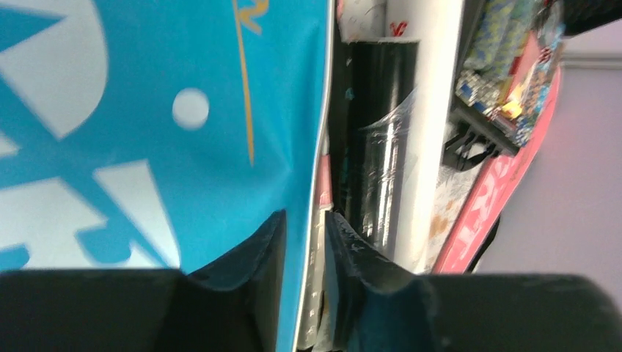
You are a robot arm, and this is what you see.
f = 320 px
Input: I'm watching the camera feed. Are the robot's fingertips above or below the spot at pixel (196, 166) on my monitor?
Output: below
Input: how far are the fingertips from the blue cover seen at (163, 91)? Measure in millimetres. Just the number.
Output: 105
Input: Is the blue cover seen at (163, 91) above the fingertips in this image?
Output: yes
